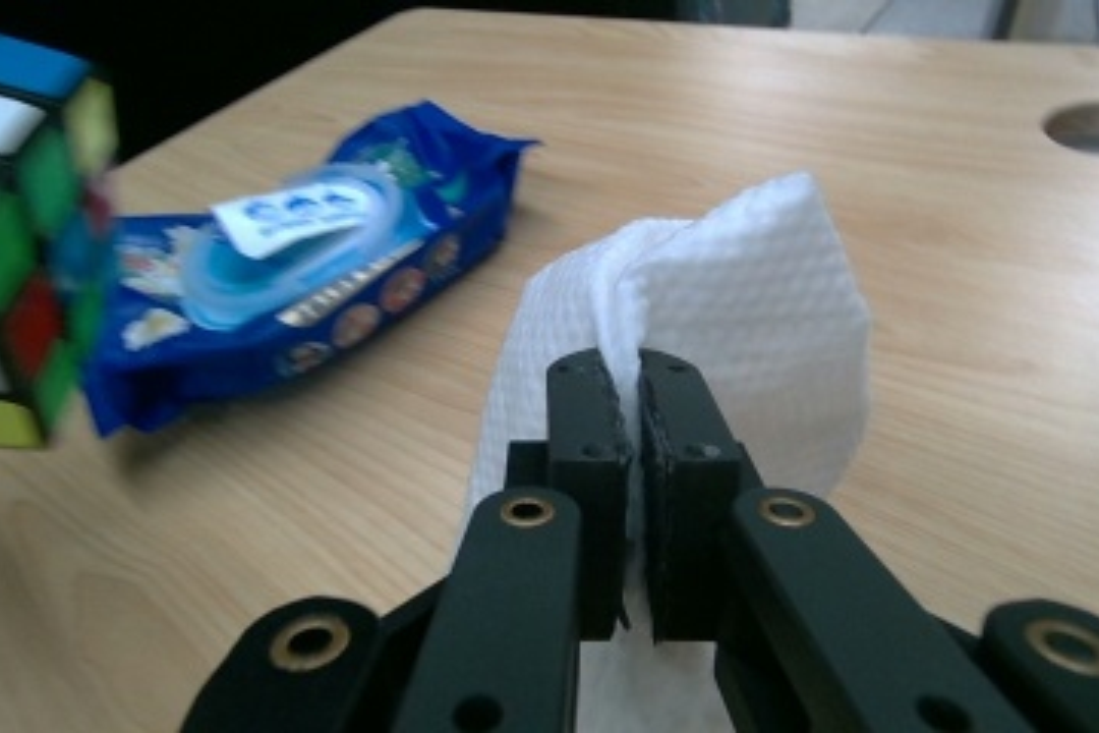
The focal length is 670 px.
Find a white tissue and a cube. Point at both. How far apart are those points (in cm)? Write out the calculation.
White tissue: at (792, 389), depth ≈ 12.2 cm
Cube: at (13, 99), depth ≈ 11.3 cm
Difference across the image ≈ 14.5 cm
Depth difference = 12.2 − 11.3 = 0.9 cm
Total distance = √(difference across the image² + depth difference²) = √(14.5² + 0.9²) = 14.5 cm
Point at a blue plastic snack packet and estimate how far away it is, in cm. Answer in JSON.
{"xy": [270, 282], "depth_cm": 26.9}
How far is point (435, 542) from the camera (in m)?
0.21
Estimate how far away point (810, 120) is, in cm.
34.4
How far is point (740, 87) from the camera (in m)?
0.38
